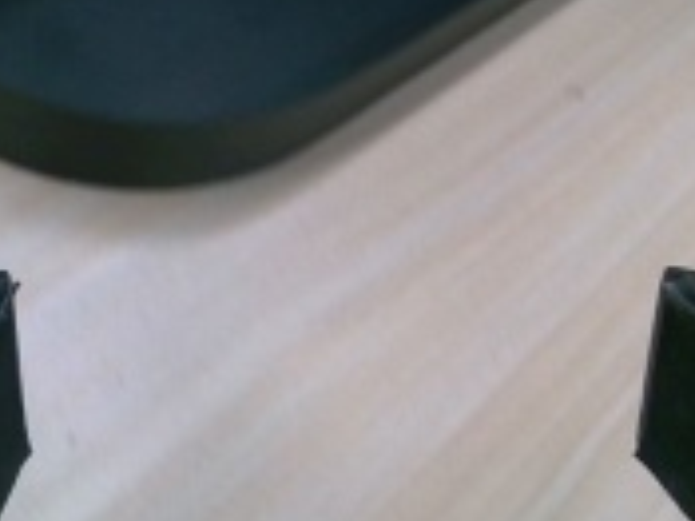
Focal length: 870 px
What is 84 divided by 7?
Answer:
It is 12.
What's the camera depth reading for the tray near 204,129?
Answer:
Approx. 7.1in.
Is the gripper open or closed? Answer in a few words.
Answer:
It is open.
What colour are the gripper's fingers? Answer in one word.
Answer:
Black
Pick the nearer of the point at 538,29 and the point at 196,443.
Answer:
The point at 196,443.
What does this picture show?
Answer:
A close, blurry view of a pale wood-grain surface with part of a dark, round-cornered object at the top left and dark gripper fingers at the left and right edges.
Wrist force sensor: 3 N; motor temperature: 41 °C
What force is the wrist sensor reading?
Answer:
The wrist force sensor reads 3 N.
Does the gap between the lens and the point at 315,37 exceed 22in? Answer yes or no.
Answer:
No.
